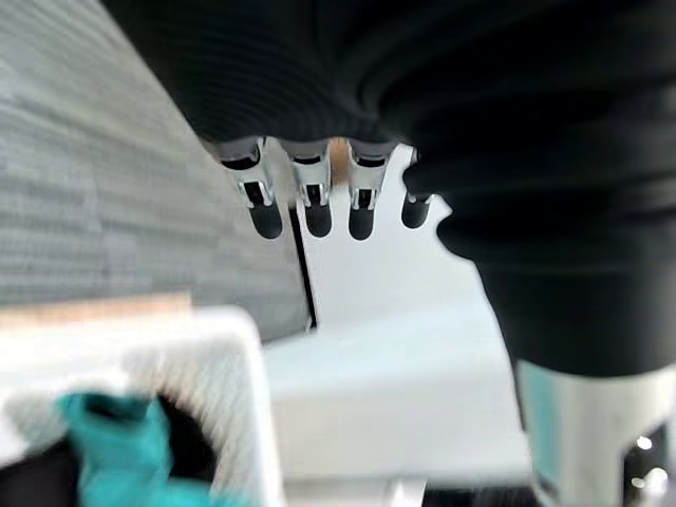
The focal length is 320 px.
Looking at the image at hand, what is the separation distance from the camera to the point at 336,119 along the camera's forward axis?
76 millimetres

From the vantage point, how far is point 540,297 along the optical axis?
0.193ft

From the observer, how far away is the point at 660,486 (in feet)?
0.204

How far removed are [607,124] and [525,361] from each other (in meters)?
0.046

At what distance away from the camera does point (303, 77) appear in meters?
0.065

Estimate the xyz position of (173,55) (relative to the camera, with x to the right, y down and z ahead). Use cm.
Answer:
(-3.5, -4.2, 6.4)

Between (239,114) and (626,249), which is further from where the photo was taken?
(239,114)

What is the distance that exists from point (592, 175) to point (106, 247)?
834 mm

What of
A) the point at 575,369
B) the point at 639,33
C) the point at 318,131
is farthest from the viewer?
the point at 318,131

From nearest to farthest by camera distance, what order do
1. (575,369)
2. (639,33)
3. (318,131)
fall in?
(639,33)
(575,369)
(318,131)

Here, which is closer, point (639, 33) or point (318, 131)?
point (639, 33)

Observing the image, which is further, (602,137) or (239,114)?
(239,114)

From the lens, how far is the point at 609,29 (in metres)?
0.039

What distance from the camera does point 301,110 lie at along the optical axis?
0.073 metres

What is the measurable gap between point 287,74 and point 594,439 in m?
0.094

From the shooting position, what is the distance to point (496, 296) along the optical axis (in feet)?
0.224

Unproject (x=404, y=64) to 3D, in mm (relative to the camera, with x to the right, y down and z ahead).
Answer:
(9, -33, 53)

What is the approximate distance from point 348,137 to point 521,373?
7.1 centimetres

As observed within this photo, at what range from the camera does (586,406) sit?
6.1 centimetres

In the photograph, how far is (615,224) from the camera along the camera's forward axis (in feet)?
0.159

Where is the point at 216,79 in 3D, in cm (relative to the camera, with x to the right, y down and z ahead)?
(-2.8, -3.9, 6.8)

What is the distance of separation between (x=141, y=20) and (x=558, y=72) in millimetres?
71
